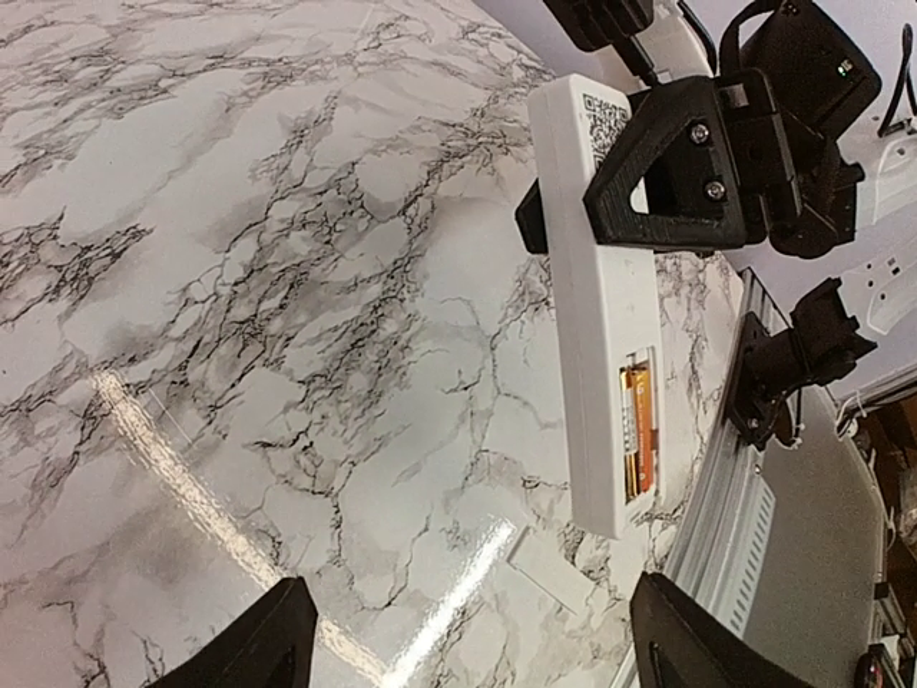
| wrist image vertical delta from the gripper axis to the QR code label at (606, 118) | 9.9 cm up |
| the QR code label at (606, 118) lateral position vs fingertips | 4.2 cm right |
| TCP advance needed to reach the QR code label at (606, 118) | 9.0 cm |
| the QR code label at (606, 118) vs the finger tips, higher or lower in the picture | higher |
